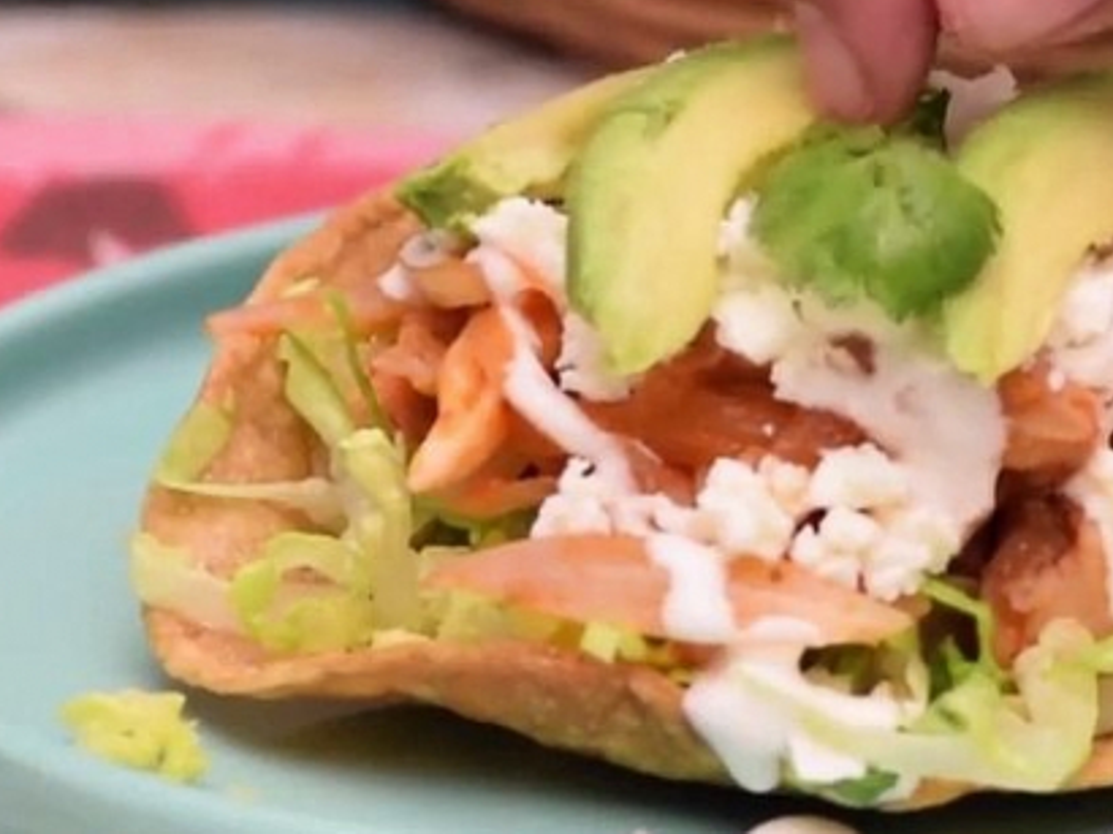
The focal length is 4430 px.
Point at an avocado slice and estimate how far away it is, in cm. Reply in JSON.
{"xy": [674, 191], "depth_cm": 45.7}
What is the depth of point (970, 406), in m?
0.451
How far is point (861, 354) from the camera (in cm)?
45.3
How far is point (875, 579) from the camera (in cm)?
44.4
